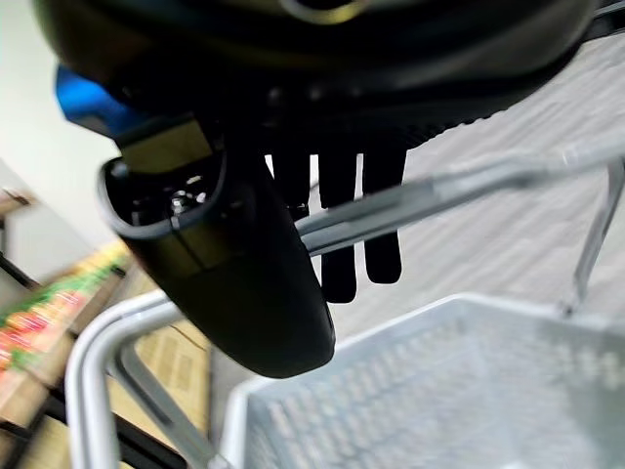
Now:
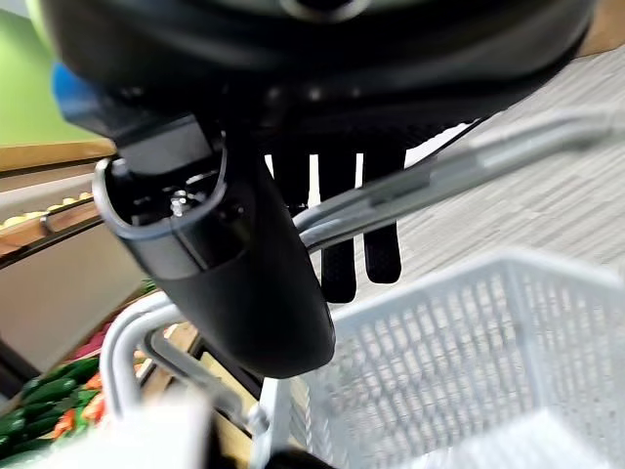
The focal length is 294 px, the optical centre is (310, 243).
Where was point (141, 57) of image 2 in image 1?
on the gripper
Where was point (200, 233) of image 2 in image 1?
on the gripper
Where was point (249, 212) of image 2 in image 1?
on the gripper
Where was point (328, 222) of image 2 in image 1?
moved
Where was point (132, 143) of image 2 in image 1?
on the gripper
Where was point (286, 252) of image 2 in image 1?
on the gripper
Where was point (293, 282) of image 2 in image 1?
on the gripper
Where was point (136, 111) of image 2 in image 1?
on the gripper
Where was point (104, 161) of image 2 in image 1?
on the gripper
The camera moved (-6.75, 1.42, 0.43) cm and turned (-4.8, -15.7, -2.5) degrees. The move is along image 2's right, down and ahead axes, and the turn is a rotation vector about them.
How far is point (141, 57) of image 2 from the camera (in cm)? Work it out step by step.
In image 1: it moves with the camera, so can't triangulate
Depth: about 4.4 cm
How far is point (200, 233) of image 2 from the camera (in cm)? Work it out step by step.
In image 1: it moves with the camera, so can't triangulate
Depth: about 5.6 cm
